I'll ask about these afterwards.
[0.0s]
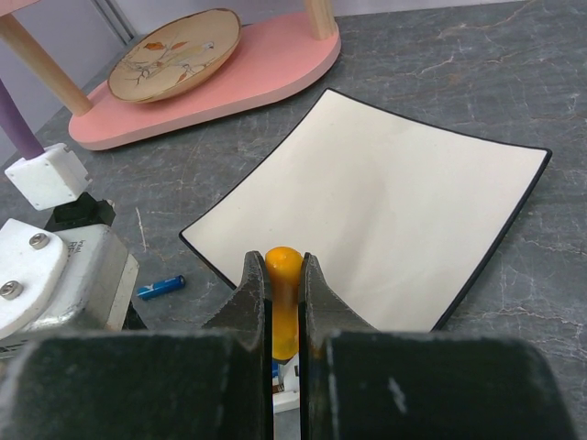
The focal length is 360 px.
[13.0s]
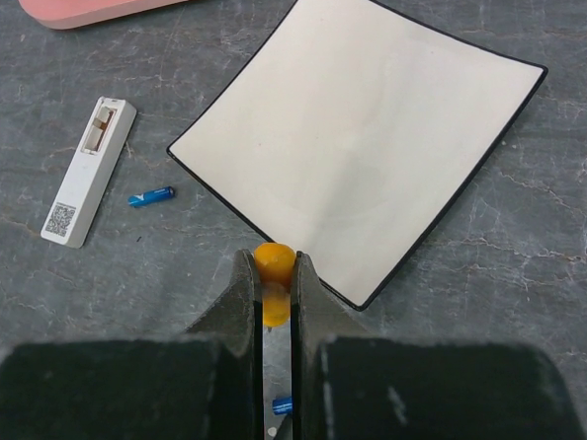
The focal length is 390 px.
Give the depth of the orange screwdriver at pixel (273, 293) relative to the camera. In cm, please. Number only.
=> 13.8
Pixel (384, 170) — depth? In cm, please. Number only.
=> 29.1
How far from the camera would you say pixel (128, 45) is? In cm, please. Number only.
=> 41.4
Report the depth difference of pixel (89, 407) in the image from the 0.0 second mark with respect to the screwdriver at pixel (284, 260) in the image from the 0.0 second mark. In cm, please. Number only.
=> -10.0
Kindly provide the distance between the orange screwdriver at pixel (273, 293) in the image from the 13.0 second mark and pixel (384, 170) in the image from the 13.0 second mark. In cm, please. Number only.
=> 18.2
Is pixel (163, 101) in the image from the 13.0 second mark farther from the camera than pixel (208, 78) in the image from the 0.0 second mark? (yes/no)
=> No.
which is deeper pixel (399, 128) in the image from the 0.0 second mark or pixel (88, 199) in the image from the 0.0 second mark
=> pixel (399, 128) in the image from the 0.0 second mark
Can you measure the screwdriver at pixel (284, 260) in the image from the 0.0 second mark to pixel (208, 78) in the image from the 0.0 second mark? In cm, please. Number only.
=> 38.2
